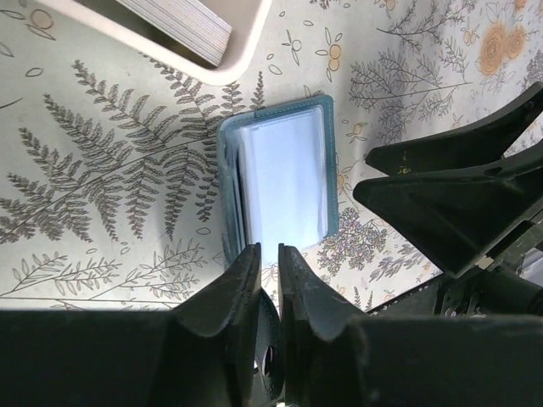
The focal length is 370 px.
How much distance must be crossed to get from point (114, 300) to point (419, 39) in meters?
0.28

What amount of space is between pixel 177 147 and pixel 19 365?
177mm

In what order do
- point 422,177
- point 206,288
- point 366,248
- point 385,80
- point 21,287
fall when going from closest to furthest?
point 206,288 < point 21,287 < point 422,177 < point 385,80 < point 366,248

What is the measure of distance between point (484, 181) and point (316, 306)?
5.93 inches

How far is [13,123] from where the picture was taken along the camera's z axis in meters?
0.16

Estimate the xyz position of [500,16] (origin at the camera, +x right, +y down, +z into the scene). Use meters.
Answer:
(0.207, -0.170, 0.326)

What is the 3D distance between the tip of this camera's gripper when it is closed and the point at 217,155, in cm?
8.6

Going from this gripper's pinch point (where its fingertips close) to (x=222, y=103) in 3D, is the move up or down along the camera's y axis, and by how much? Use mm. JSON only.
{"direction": "up", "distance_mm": 77}

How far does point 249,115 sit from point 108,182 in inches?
3.39

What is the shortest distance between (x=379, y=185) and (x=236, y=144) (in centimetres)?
9.0

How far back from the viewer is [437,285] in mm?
411

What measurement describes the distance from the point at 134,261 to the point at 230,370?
146 mm

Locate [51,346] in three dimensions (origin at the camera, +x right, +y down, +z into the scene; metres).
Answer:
(-0.019, 0.012, 0.031)

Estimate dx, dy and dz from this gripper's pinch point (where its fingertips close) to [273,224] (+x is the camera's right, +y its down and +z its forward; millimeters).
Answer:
(1, -7, 86)

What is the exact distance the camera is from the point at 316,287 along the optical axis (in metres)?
0.10

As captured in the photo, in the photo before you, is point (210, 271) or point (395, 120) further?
point (395, 120)

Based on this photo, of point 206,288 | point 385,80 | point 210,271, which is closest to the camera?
point 206,288

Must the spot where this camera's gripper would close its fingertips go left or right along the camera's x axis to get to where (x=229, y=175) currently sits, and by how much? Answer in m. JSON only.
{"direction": "left", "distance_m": 0.025}

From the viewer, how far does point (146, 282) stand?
0.698 feet

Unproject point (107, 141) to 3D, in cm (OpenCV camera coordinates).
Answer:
(-8.0, -3.0, 17.9)

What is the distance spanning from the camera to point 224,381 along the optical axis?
0.220 ft

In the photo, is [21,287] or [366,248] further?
[366,248]

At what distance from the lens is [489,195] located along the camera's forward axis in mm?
194

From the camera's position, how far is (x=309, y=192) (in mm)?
245

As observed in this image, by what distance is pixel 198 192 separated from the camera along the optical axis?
214 mm

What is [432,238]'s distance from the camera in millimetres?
219

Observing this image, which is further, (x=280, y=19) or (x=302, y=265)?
(x=280, y=19)
